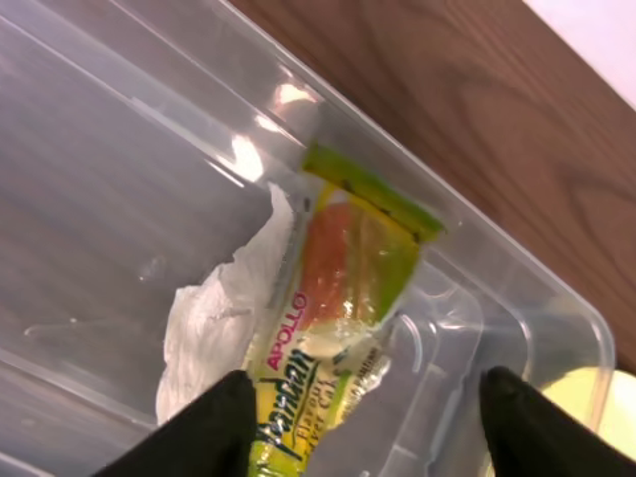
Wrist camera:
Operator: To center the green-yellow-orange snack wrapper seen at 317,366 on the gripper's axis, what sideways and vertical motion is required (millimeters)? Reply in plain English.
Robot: The in-plane displacement from the gripper axis to the green-yellow-orange snack wrapper seen at 317,366 amounts to 17mm left and 44mm down.
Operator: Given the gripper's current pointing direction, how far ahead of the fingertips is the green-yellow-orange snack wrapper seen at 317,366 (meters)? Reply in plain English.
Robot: Ignoring sideways offset, the green-yellow-orange snack wrapper seen at 317,366 is ahead of the fingertips along the approach axis by 0.056m.
